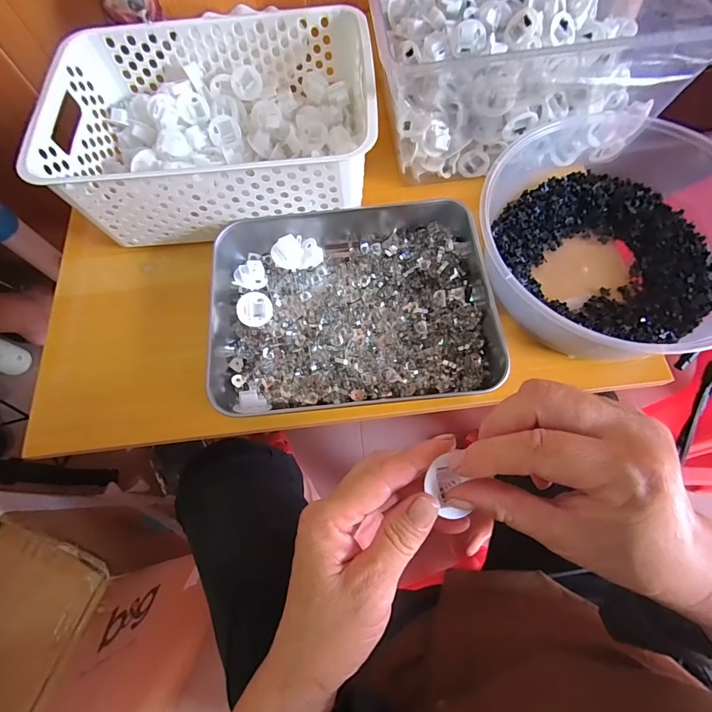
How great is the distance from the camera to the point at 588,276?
15.69 inches

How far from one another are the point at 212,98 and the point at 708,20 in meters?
0.48

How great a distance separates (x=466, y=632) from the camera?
0.28m

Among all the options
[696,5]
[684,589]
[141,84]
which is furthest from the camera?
[141,84]

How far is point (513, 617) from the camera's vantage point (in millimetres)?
290

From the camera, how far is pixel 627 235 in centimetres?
40.7

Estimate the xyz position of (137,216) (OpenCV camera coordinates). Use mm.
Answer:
(-214, -136, 385)

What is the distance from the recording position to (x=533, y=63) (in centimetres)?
38.2

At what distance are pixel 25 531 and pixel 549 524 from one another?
473 millimetres

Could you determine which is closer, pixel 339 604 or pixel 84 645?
pixel 339 604

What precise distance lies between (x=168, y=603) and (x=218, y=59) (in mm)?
749

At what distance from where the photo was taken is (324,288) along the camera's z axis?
406mm

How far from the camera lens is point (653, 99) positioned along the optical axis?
39.9 cm

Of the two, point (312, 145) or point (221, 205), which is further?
point (312, 145)

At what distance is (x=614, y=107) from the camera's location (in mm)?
412

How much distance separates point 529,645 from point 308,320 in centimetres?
31.0

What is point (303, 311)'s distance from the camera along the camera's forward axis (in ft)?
1.31

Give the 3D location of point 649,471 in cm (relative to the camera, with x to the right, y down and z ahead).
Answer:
(11.2, 4.4, 15.0)

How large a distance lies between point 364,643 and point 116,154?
1.750 feet

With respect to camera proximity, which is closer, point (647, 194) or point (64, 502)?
point (647, 194)

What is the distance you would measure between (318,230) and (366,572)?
1.096 ft

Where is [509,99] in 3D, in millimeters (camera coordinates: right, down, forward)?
(146, -244, 374)

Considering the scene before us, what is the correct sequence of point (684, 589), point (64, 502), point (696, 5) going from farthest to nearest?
point (64, 502)
point (696, 5)
point (684, 589)
